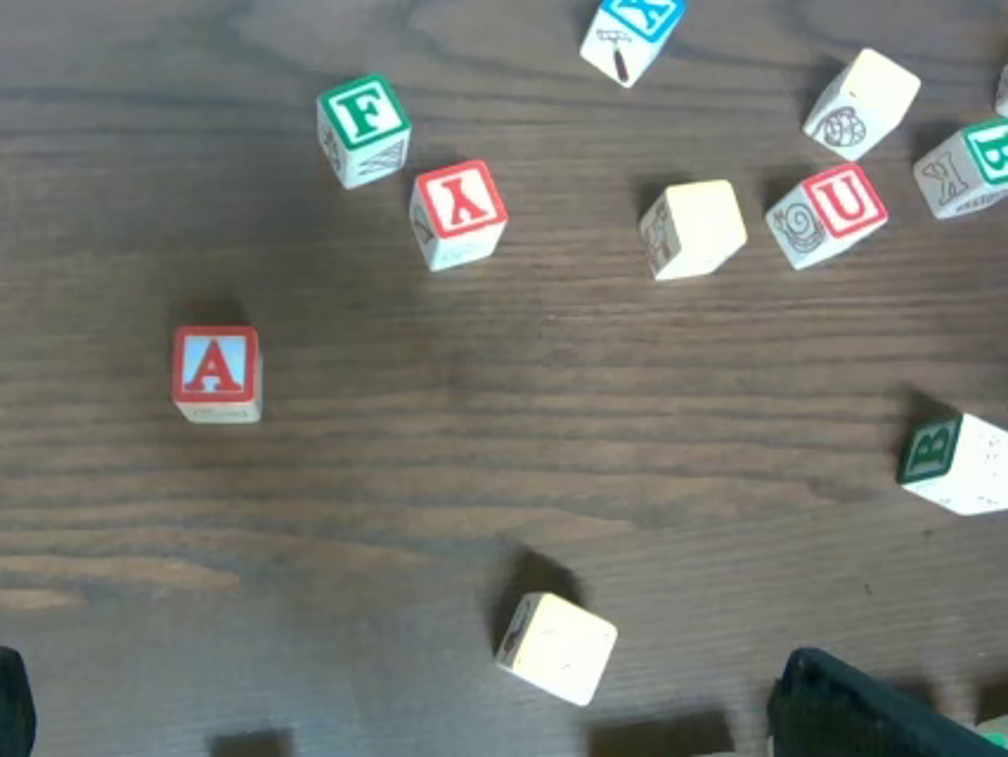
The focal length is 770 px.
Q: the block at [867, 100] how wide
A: approx. 34 millimetres
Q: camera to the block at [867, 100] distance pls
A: approx. 342 millimetres
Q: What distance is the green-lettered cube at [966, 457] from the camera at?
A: approx. 303 millimetres
